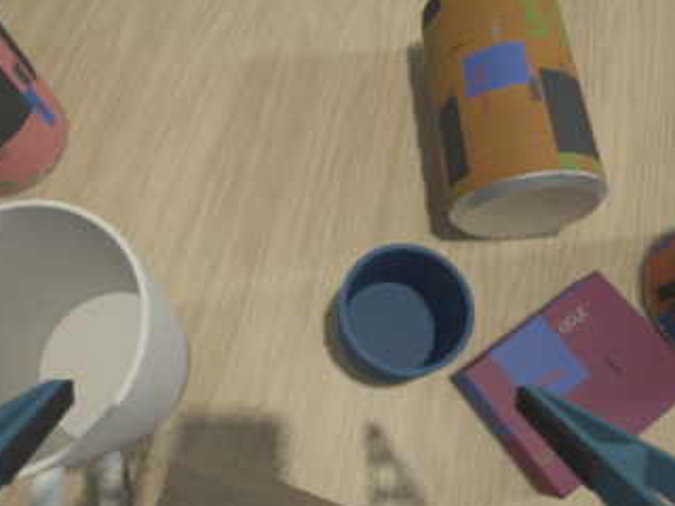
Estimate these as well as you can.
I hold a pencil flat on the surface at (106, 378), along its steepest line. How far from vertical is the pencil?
approximately 90°
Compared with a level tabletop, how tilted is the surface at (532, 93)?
approximately 4°
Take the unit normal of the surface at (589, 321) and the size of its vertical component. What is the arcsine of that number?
approximately 90°
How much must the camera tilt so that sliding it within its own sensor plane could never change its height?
approximately 19°
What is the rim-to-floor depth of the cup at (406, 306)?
approximately 1.8in
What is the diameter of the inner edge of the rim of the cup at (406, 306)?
approximately 1.9in
